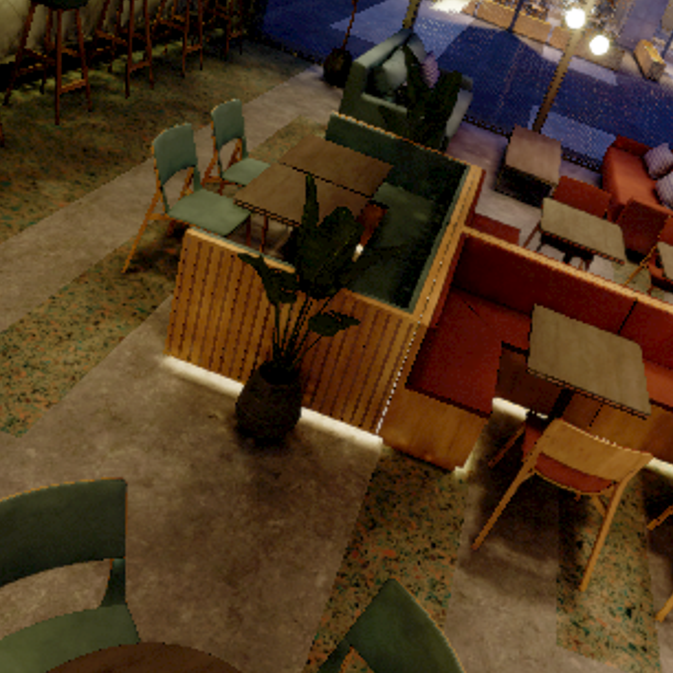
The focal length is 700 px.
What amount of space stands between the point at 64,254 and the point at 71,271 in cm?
19

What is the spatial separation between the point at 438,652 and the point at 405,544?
132 cm

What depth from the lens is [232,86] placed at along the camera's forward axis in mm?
7525

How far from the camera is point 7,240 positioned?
443cm

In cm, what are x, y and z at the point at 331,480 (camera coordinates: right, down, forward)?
(0, 69, 354)

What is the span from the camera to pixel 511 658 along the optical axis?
3.00 m

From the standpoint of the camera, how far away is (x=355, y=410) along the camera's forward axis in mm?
3752

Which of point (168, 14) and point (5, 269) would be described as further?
point (168, 14)

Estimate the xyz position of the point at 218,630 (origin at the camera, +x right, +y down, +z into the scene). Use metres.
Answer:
(-0.42, 1.09, 2.84)

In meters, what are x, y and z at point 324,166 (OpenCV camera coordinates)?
(-0.06, -1.13, 4.59)

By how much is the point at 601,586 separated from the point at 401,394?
134cm

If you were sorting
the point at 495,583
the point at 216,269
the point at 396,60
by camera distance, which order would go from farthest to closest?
the point at 396,60
the point at 216,269
the point at 495,583

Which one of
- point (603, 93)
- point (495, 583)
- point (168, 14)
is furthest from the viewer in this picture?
point (603, 93)

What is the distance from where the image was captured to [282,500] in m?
3.38

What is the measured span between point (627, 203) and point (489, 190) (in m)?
1.43

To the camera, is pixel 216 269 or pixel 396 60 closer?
pixel 216 269

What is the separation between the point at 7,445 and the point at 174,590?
3.29 feet

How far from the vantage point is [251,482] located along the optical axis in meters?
3.42

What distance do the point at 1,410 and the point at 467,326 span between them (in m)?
2.38

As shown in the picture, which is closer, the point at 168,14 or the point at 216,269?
the point at 216,269

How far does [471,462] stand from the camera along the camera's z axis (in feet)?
12.7

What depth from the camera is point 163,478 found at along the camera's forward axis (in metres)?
3.33

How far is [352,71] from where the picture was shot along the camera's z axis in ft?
21.4
